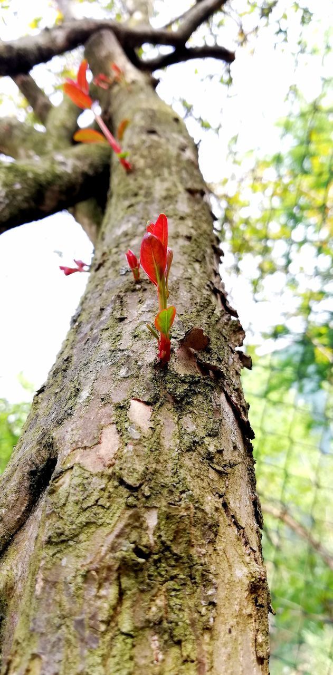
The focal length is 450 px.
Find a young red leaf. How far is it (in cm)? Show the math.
Pixel: (152, 258)
Edge pixels: (149, 232), (157, 286)
Size in the image = sqrt((157 - 149)^2 + (286 - 232)^2) = 55 px
Real size ≈ 1.8 cm
Distance = focal length * real size / size in the image = 450 * 1.8 / 55 = 14.7 cm
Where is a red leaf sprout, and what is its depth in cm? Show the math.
Pixel: (159, 278)
Edge pixels: (160, 213), (165, 363)
Size in the image = sqrt((165 - 160)^2 + (363 - 213)^2) = 150 px
Real size ≈ 5.0 cm
Distance = focal length * real size / size in the image = 450 * 5.0 / 150 = 15.0 cm
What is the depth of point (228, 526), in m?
0.14
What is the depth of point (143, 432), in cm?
14.2
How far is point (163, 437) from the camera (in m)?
0.14
